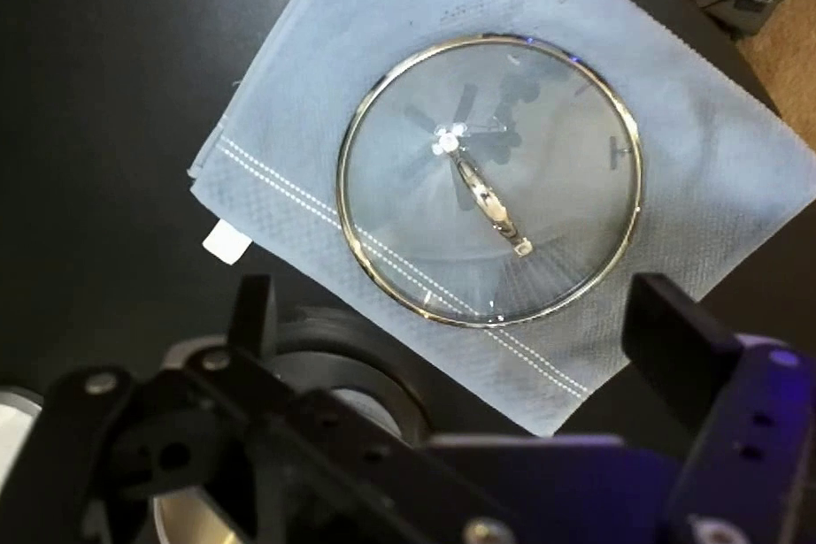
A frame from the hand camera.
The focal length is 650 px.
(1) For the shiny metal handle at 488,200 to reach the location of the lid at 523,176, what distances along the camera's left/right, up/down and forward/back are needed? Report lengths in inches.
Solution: Right by 1.7 inches, up by 0.9 inches and forward by 2.3 inches.
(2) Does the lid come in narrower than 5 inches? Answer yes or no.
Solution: No.
